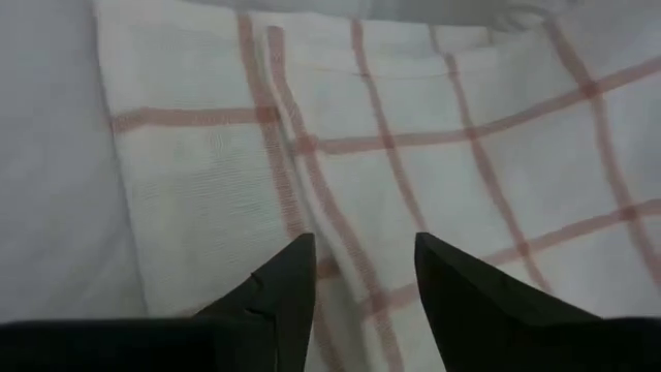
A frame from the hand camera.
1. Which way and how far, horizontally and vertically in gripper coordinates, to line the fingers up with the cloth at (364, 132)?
Move 0.2 inches to the right and 1.0 inches up.
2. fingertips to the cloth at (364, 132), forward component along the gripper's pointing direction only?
About 2.1 inches along the axis.
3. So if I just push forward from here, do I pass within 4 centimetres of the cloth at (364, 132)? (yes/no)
Yes.
